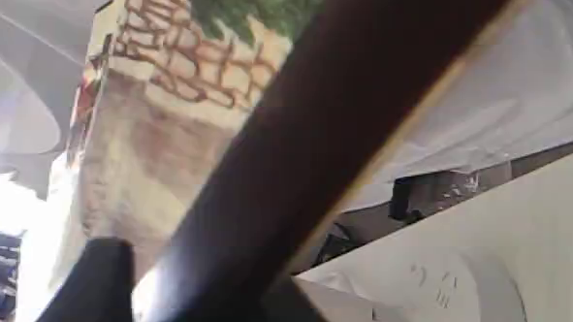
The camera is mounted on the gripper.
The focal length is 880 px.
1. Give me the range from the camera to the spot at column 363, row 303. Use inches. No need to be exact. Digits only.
25
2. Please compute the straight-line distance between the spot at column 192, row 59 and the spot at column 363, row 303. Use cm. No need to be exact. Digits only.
53
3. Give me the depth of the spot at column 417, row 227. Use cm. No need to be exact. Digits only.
74
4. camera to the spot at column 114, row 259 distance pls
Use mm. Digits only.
108
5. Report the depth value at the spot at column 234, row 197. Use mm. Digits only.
95
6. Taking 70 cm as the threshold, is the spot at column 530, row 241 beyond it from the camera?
no
